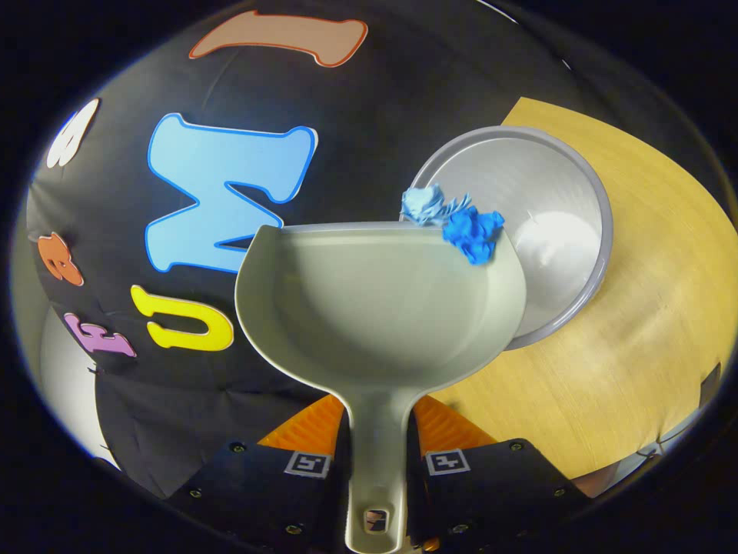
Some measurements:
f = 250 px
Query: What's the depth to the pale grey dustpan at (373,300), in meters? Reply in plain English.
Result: In this image, the depth of the pale grey dustpan at (373,300) is roughly 0.166 meters.
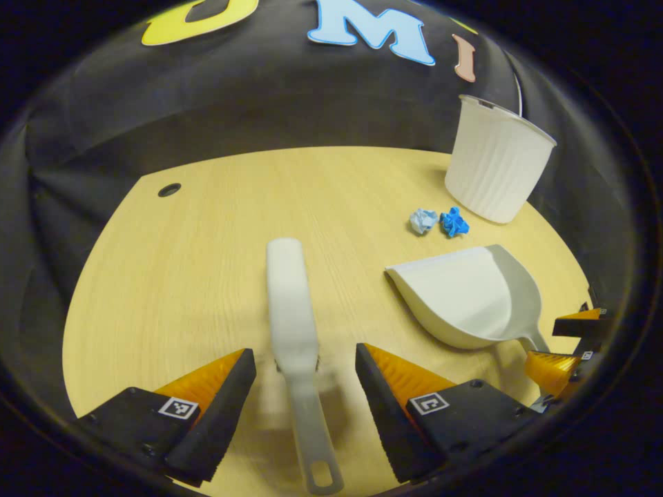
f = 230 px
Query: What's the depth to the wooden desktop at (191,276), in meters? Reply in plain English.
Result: In this image, the depth of the wooden desktop at (191,276) is roughly 0.232 meters.
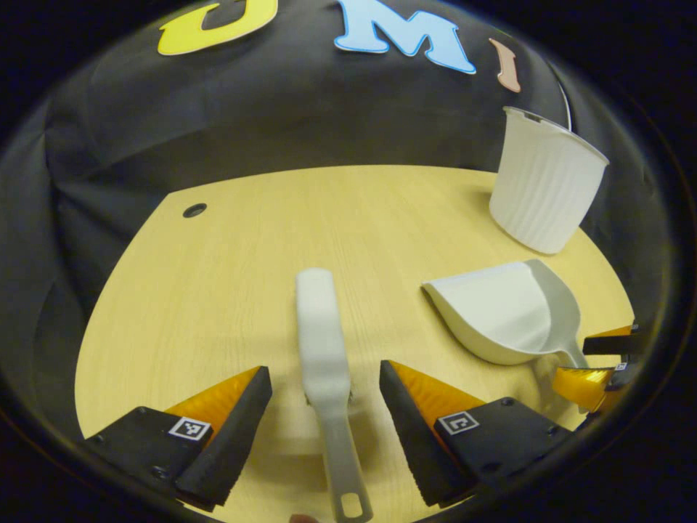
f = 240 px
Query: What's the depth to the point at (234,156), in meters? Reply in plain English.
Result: In this image, the depth of the point at (234,156) is roughly 0.454 meters.
